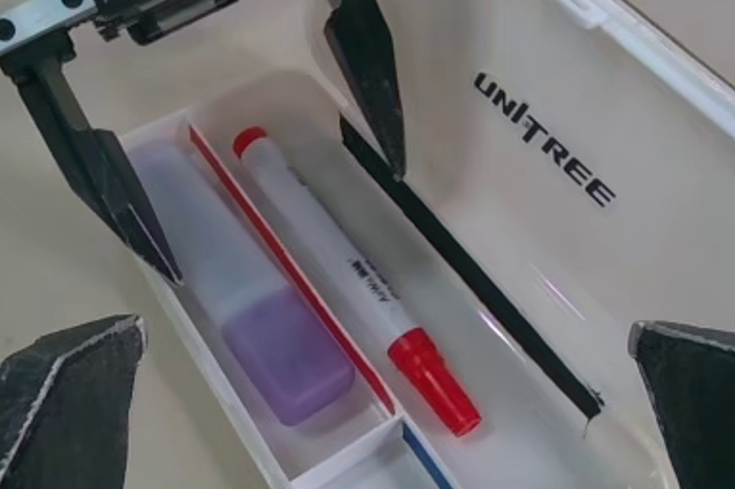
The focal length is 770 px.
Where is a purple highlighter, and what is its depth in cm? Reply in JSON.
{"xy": [296, 365], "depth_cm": 21.9}
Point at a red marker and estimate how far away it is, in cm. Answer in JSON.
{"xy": [415, 355], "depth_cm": 22.3}
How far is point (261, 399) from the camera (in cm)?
22.7
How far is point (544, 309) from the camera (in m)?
0.237
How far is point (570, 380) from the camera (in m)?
0.227
